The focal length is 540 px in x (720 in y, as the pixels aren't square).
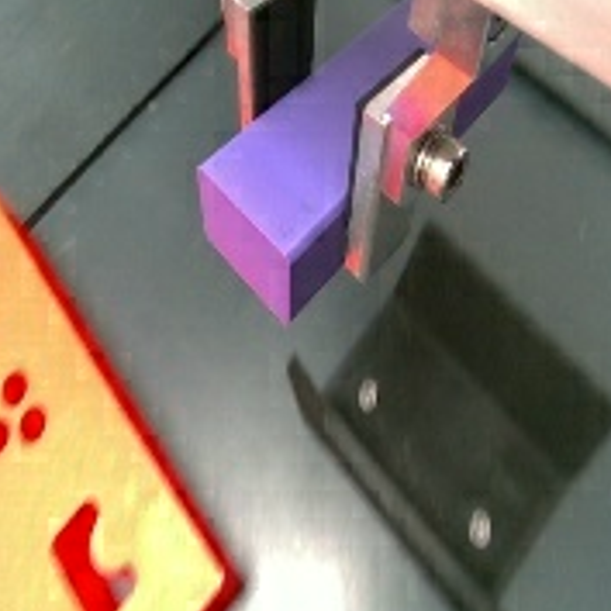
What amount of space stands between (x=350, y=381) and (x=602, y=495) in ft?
0.451

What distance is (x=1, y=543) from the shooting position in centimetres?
25.6

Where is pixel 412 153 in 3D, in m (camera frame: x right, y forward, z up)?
(0.023, 0.115, 0.024)

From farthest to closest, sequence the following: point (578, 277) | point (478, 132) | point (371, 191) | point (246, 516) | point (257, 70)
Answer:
point (478, 132) → point (578, 277) → point (246, 516) → point (257, 70) → point (371, 191)

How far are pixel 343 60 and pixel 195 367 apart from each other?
0.200 m

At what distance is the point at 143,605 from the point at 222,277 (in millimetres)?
155

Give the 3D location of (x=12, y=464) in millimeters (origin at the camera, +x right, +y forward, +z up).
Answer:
(-149, 267, -60)

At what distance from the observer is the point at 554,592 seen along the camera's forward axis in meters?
0.273

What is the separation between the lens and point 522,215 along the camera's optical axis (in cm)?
33.6

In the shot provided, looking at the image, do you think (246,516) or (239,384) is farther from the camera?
(239,384)

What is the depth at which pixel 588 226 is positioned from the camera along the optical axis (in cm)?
33.0

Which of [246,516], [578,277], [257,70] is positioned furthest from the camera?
[578,277]

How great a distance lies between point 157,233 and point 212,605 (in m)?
0.186

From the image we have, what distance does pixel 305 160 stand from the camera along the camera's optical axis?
144 millimetres

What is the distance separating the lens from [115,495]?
0.257 metres

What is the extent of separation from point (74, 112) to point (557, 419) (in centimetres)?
33.1

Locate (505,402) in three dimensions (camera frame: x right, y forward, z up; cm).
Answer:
(10.7, 29.3, -3.9)

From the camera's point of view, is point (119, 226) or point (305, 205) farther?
point (119, 226)

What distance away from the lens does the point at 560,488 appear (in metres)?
0.281

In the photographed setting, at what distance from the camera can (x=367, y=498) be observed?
0.295 meters

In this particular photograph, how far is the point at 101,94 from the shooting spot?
369mm

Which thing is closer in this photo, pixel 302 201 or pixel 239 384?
pixel 302 201

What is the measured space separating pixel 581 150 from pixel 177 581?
305 millimetres
